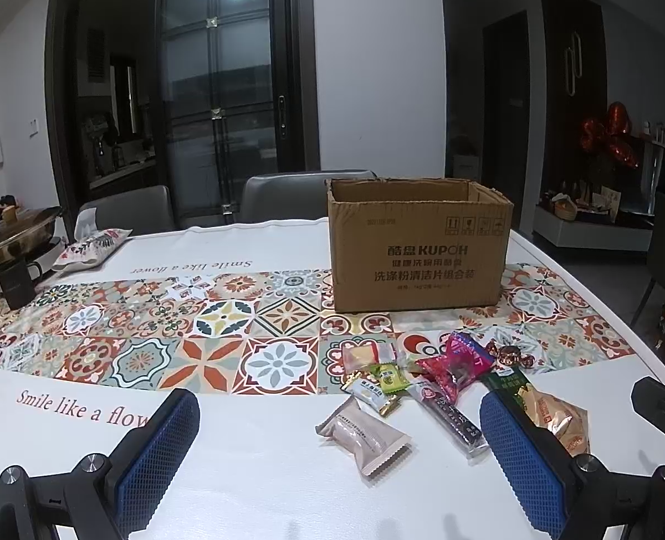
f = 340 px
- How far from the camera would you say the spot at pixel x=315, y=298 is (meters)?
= 0.491
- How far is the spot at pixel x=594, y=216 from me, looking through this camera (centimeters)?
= 196.7
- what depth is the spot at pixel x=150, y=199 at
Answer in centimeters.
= 93.1
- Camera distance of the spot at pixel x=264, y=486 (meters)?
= 0.227
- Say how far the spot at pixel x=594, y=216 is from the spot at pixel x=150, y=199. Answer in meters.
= 2.711
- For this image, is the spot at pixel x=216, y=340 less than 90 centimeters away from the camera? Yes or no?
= Yes
